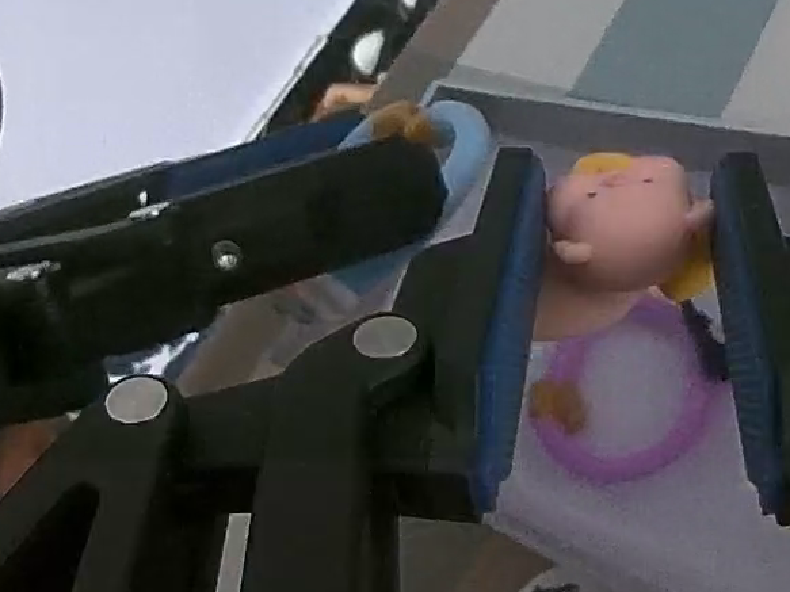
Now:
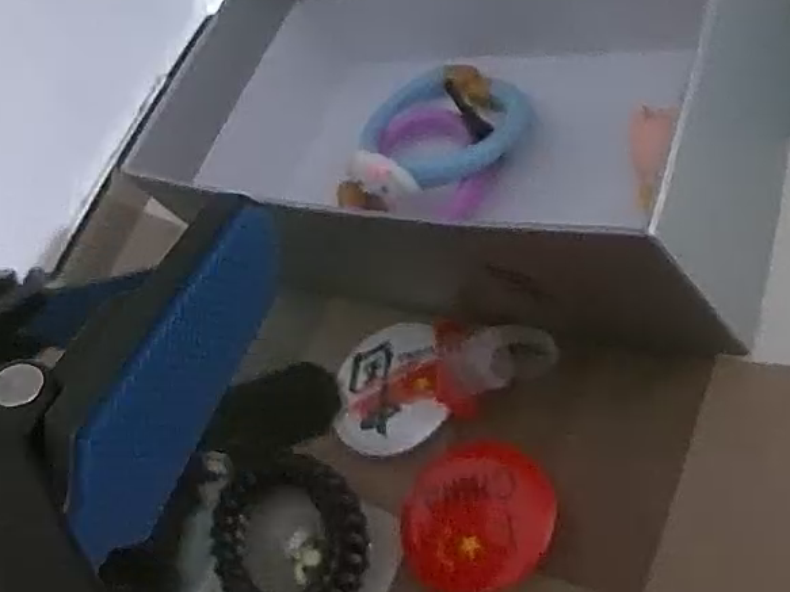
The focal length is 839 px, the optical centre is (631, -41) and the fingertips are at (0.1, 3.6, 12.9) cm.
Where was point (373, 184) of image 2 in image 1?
[574, 393]
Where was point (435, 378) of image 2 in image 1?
out of view
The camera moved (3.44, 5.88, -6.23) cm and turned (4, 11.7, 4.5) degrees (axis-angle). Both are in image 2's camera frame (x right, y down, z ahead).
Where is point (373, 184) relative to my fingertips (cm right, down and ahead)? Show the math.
In image 1: (574, 393)
Lens distortion: too large to triangulate
Depth by eye ~ 23.3 cm
Right of the camera ~ -7.6 cm
Down from the camera ~ 6.7 cm
Offset = (right, down, depth) - fingertips = (-7.6, 6.7, 23.3) - (0.1, 3.6, 12.9) = (-7.7, 3.1, 10.4) cm
Would the fingertips close on that exact spot? no
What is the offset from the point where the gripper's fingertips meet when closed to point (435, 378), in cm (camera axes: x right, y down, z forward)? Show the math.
In image 1: out of view, so can't triangulate
Depth by eye ~ 19.4 cm
Right of the camera ~ -5.1 cm
Down from the camera ~ 10.9 cm
Offset = (right, down, depth) - fingertips = (-5.1, 10.9, 19.4) - (0.1, 3.6, 12.9) = (-5.2, 7.3, 6.5) cm
Would the fingertips close on that exact spot? no
